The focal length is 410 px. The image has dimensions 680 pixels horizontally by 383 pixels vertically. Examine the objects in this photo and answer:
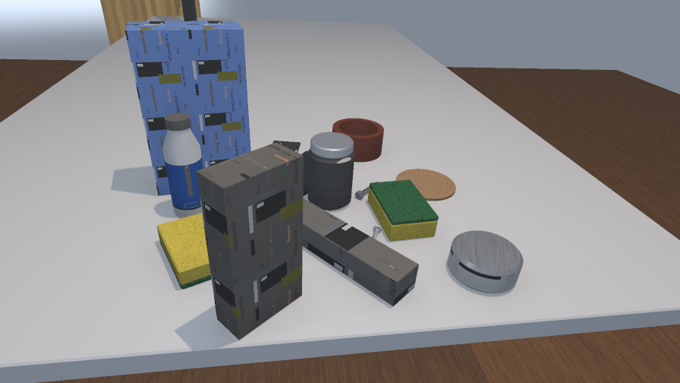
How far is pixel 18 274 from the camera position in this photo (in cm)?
47.5

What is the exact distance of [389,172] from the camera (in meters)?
0.737

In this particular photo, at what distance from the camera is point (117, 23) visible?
2.487 m

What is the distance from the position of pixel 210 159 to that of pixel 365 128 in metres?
0.319

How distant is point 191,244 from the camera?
19.46 inches

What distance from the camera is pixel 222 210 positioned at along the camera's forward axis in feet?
1.102

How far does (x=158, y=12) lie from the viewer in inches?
98.03

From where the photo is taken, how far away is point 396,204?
0.584 m

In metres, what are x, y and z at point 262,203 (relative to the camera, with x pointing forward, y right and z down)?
(0.362, -0.068, 0.010)

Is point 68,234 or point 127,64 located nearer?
point 68,234

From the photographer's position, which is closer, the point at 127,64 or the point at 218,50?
the point at 218,50

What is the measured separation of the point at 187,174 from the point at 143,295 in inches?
6.50

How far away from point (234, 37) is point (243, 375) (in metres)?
1.204

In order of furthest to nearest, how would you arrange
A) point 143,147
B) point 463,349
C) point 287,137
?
1. point 463,349
2. point 287,137
3. point 143,147

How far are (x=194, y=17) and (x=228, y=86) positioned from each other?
4.011ft

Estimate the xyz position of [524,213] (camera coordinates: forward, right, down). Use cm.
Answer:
(64.6, 28.8, 3.4)

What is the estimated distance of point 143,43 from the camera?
52.0 cm
